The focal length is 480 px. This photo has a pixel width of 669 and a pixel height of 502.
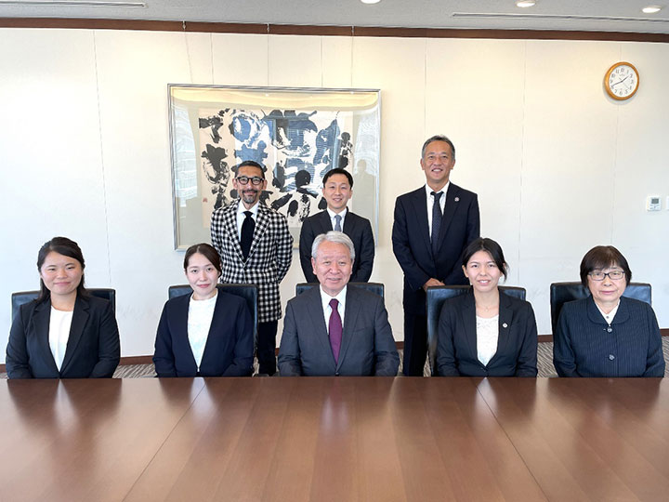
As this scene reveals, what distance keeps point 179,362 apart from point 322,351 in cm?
73

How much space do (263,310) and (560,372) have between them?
182cm

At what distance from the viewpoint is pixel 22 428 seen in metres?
1.53

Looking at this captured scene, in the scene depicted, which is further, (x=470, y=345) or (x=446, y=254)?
(x=446, y=254)

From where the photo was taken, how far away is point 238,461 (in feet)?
4.33

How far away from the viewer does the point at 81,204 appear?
4.35 meters

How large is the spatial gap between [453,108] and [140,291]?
3435mm

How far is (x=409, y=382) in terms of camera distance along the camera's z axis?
73.2 inches

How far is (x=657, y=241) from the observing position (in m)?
4.94

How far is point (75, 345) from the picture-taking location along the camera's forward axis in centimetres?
226

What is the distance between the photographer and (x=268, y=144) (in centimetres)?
444

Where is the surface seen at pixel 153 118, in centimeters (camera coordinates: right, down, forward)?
(-163, -120, 430)

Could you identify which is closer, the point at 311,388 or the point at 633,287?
the point at 311,388

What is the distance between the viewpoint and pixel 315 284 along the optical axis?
249cm

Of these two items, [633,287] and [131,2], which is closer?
[633,287]

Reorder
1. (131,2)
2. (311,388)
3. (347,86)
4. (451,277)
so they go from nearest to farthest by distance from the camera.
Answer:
(311,388)
(451,277)
(131,2)
(347,86)

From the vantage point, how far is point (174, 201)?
4379 millimetres

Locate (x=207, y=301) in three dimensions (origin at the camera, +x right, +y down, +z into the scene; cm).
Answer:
(-64, 25, 239)

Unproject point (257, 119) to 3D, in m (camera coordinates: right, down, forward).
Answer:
(-0.71, -1.21, 4.39)

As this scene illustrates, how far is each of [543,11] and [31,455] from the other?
4.54 metres

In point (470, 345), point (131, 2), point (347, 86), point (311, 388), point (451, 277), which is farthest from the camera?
point (347, 86)

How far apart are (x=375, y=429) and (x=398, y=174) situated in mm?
3383

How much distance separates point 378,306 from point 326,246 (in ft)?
1.23
